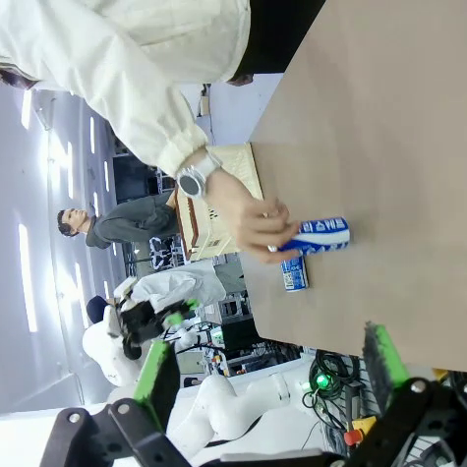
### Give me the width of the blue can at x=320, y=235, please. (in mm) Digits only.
49

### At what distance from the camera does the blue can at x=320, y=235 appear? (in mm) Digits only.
554

